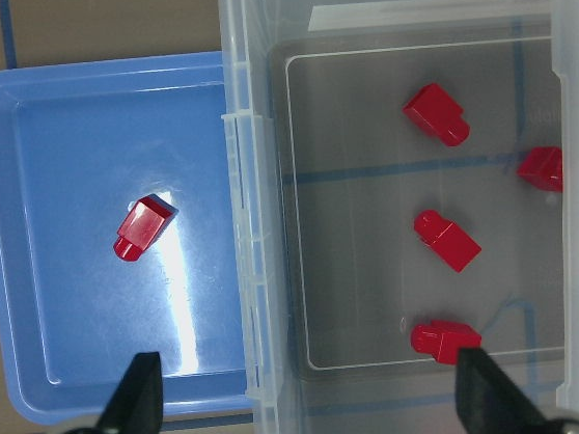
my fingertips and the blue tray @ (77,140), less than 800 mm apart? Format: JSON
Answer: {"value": true}
